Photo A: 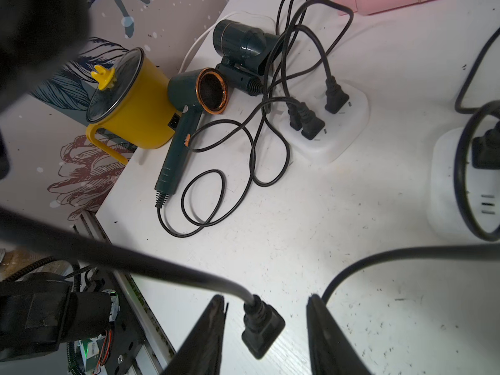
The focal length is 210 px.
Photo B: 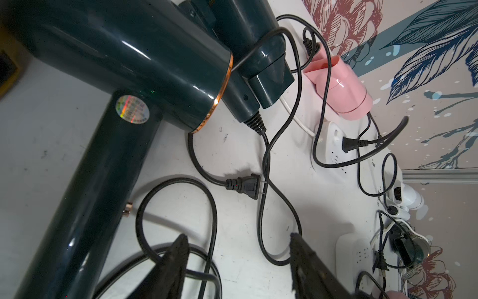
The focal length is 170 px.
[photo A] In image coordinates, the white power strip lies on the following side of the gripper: right.
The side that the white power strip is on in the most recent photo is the right.
